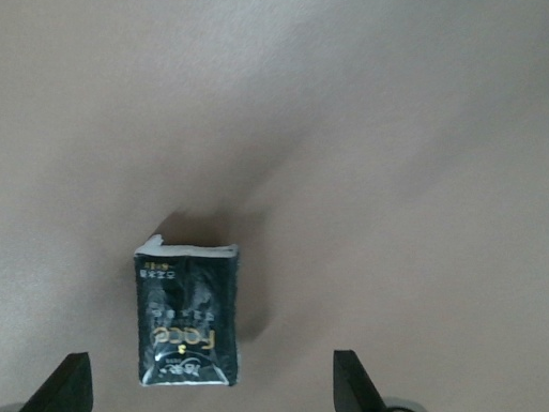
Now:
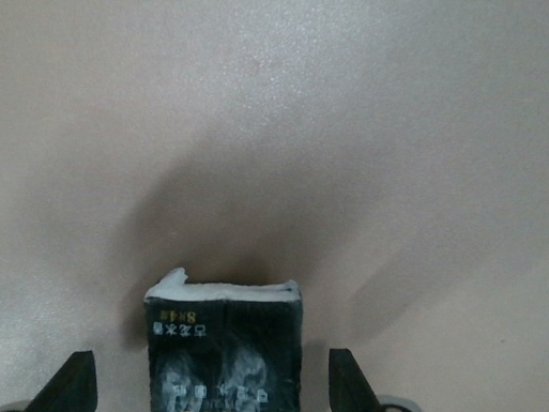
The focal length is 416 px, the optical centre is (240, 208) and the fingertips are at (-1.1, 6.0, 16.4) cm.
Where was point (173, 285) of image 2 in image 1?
[153, 246]
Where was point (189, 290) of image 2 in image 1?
[164, 249]
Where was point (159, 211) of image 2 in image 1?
[144, 193]
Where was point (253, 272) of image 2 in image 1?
[208, 236]
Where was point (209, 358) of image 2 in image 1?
[176, 292]
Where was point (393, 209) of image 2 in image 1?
[312, 180]
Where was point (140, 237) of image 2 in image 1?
[130, 211]
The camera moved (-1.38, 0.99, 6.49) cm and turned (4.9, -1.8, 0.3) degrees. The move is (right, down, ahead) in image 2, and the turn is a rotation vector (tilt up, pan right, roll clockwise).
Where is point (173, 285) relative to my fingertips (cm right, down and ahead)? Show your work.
In image 1: (153, 246)
Lens distortion: small
With the camera's turn undone = (153, 246) rotated by (-4.9, 1.8, -0.3) degrees = (166, 282)
Parallax in x = 166 - 173 = -7 px, too small to triangulate
Depth ≈ 14.8 cm
Right of the camera = (x - centre x) · depth / focal length = (173 - 240) · 14.8 / 416 = -2.4 cm
Down from the camera = (y - centre y) · depth / focal length = (285 - 208) · 14.8 / 416 = 2.7 cm
From the fingertips = (right, down, depth) - fingertips = (-2.4, 2.7, 14.8) - (-1.1, 6.0, 16.4) = (-1.3, -3.3, -1.6) cm
Would the fingertips close on that exact spot? no
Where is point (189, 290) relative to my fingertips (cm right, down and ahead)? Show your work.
In image 1: (164, 249)
Lens distortion: small
With the camera's turn undone = (164, 249) rotated by (-4.9, 1.8, -0.3) degrees = (177, 285)
Parallax in x = 177 - 189 = -12 px
Pixels from centre = 177 - 240 = -63 px
Depth = (focal length · move right - pixels from centre · move ahead) / parallax = (416 · (-1.38) - (-63) · 6.49) / (-12) = (-574.08 - (-408.87)) / (-12) = -165.21 / (-12) = 13.8 cm
Right of the camera = (x - centre x) · depth / focal length = (189 - 240) · 13.8 / 416 = -1.7 cm
Down from the camera = (y - centre y) · depth / focal length = (290 - 208) · 13.8 / 416 = 2.7 cm
From the fingertips = (right, down, depth) - fingertips = (-1.7, 2.7, 13.8) - (-1.1, 6.0, 16.4) = (-0.6, -3.3, -2.6) cm
Would the fingertips close on that exact spot? no
